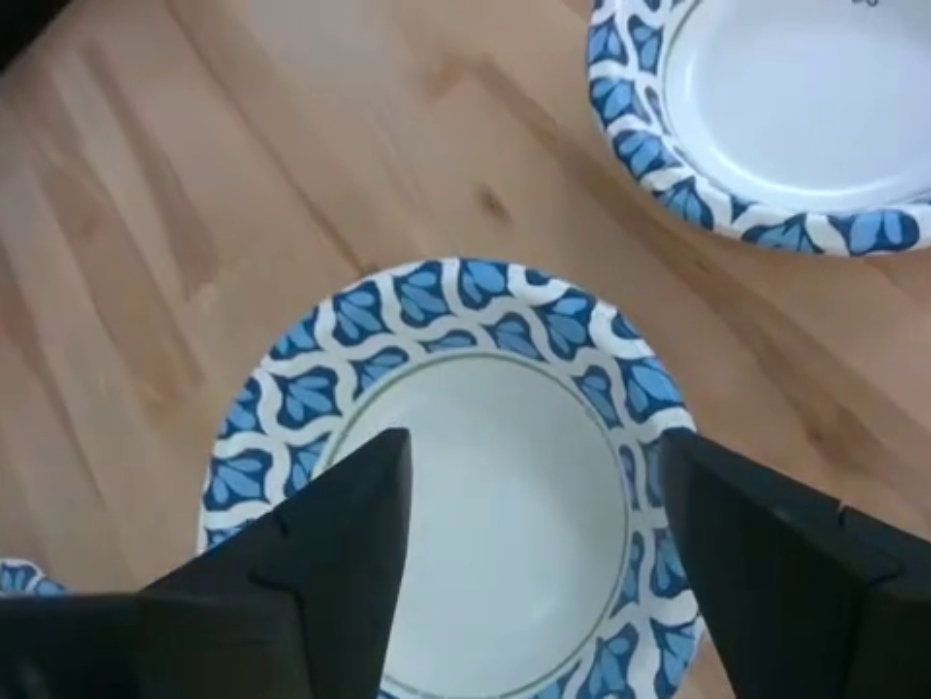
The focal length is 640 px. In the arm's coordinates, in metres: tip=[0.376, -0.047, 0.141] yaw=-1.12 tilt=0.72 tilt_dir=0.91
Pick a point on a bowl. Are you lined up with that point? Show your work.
Bowl: at (836, 127)
Spot straight below the gripper: (661, 495)
Gap right in the picture ≈ 0.079 m
Gap up in the picture ≈ 0.141 m
Picture right, in the arm's axes = (cos(yaw), sin(yaw)) = (cos(-1.12), sin(-1.12)) = (0.436, -0.900)
Picture up, in the arm's axes = (-sin(yaw), cos(yaw)) = (0.900, 0.436)
Move = gap right × picture right + gap up × picture up = 0.079 × (0.436, -0.900) + 0.141 × (0.900, 0.436) = (0.161, -0.010) m
Target = tip + move = (0.376, -0.047) + (0.161, -0.010) = (0.537, -0.057) m
Length of the move = √(0.161² + (-0.010)²) = 0.161 m
Lined up (within 0.02 m)? 0.161 ≥ 0.02, so no
